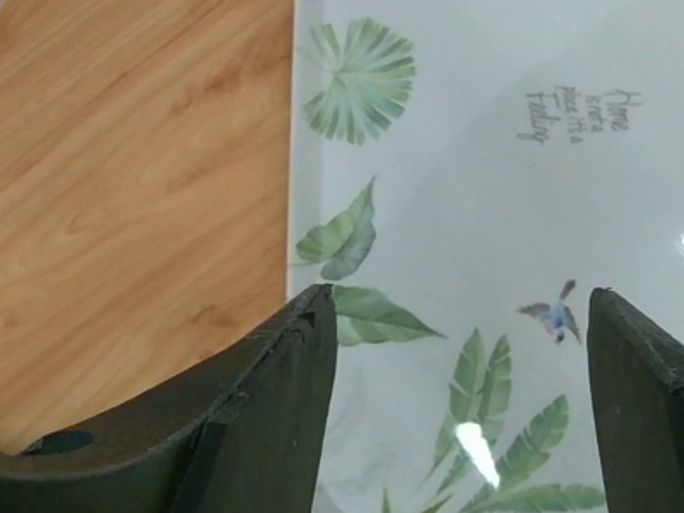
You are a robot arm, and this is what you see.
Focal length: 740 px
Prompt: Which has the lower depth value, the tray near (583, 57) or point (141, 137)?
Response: The tray near (583, 57)

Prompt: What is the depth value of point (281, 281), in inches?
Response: 15.6 inches

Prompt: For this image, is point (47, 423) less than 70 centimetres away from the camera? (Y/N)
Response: Y

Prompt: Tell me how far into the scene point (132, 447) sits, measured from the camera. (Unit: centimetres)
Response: 7.7 centimetres

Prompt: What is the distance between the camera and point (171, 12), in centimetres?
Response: 43.9 centimetres

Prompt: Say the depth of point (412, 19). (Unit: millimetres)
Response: 397 millimetres

